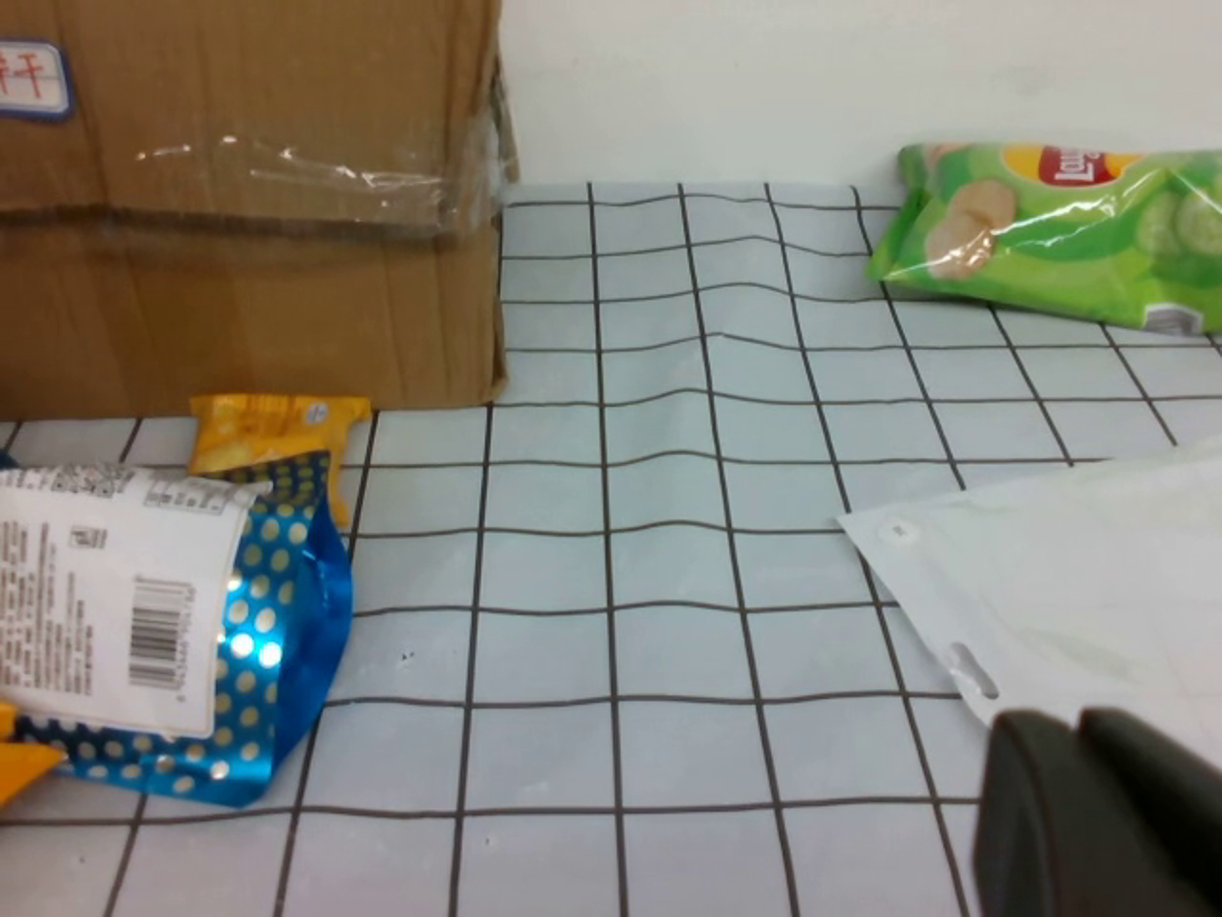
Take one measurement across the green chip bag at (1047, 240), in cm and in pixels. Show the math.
Physical span ≈ 7.8 cm
Endpoints: (1045, 312), (1050, 146)
Span in the image = √((1050 - 1045)² + (312 - 146)²) = 166 px
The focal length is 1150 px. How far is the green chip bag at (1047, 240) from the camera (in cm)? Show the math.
Distance = focal length · physical span / span in the image = 1150 · 7.8 / 166 = 54.0 cm
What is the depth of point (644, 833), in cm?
35.5
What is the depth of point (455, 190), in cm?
41.0
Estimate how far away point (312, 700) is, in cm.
36.7
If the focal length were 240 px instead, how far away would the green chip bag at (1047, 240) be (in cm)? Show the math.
Distance = focal length · physical span / span in the image = 240 · 7.8 / 166 = 11.3 cm
